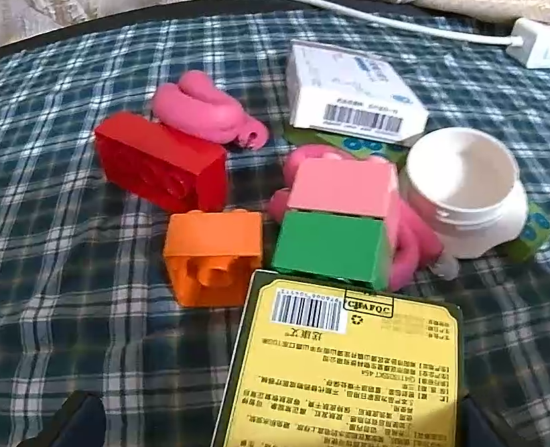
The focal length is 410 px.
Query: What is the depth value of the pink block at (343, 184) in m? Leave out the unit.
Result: 0.129
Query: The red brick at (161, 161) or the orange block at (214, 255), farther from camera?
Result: red brick
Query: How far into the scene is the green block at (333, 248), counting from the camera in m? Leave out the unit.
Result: 0.121
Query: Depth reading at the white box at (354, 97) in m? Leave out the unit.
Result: 0.181
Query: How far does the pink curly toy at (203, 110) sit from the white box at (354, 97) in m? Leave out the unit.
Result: 0.068
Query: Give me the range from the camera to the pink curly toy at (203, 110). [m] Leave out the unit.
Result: 0.167
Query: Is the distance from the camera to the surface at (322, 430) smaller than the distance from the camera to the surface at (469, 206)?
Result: yes
